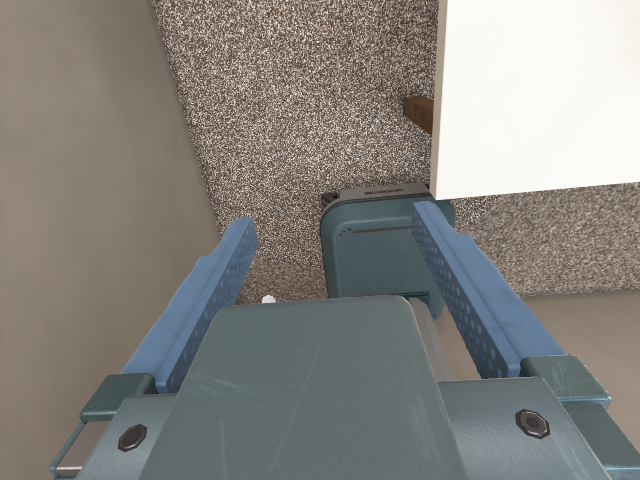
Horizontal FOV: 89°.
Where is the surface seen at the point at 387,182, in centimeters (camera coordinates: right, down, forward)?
(26.7, -22.8, 128.3)

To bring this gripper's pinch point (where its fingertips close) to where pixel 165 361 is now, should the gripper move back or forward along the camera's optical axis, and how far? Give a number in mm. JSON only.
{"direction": "back", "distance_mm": 82}

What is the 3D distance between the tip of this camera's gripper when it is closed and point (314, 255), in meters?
1.290

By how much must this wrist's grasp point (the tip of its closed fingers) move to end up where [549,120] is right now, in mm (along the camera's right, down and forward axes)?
(318, -161, 289)

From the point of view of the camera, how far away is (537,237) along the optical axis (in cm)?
137.7

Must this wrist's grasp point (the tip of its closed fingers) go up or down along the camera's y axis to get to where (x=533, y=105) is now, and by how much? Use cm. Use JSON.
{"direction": "up", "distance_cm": 17.8}

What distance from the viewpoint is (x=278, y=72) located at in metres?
1.109

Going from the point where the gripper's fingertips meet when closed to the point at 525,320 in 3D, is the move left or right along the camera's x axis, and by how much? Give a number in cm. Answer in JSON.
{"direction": "right", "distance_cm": 4.7}

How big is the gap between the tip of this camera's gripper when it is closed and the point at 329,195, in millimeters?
1081

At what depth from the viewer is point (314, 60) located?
1088mm

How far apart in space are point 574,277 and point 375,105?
1.197 metres

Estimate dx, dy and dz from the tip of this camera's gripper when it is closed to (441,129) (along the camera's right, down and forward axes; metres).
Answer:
(0.169, -0.152, 0.300)

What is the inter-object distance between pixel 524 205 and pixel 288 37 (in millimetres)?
1096

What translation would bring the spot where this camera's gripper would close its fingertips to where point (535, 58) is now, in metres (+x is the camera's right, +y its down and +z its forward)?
(0.275, -0.229, 0.254)

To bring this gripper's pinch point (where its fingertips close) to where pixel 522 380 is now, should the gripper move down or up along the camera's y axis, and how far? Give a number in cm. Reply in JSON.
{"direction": "down", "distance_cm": 3.3}

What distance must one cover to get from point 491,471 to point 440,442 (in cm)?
2.5

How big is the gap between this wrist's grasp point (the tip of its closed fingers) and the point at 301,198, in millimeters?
1173

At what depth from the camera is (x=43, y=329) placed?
0.580 metres

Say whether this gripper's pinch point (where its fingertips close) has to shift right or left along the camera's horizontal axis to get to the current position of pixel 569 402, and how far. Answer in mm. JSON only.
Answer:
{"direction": "right", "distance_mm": 43}

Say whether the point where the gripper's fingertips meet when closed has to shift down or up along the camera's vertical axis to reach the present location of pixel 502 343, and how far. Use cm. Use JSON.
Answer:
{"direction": "down", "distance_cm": 3.3}
